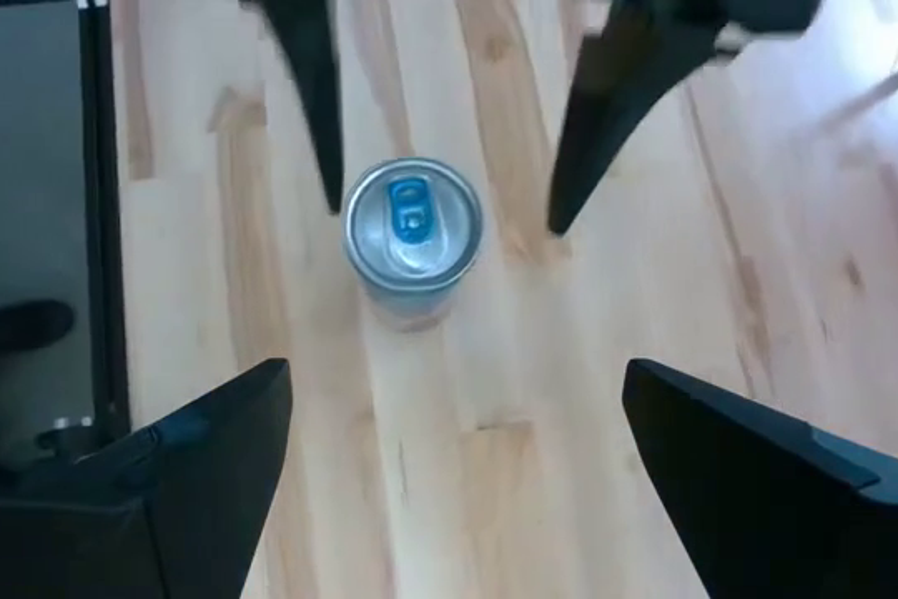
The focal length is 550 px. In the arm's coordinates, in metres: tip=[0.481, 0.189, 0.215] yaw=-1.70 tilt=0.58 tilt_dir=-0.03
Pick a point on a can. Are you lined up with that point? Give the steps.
Can: at (413, 223)
Where the gripper would land: (466, 410)
Gap right in the image: about -0.019 m
Gap up in the image: about 0.064 m
Image right, in the arm's axes = (cos(yaw), sin(yaw)) = (cos(-1.70), sin(-1.70)) = (-0.129, -0.992)
Image up, in the arm's axes = (-sin(yaw), cos(yaw)) = (0.992, -0.129)
Move = gap right * image right + gap up * image up = -0.019 * (-0.129, -0.992) + 0.064 * (0.992, -0.129) = (0.066, 0.011) m
Goal = tip + move = (0.481, 0.189) + (0.066, 0.011) = (0.547, 0.200) m
Length of the move = sqrt(0.066^2 + 0.011^2) = 0.067 m
Lined up (within 0.02 m)? 0.067 >= 0.02, so no
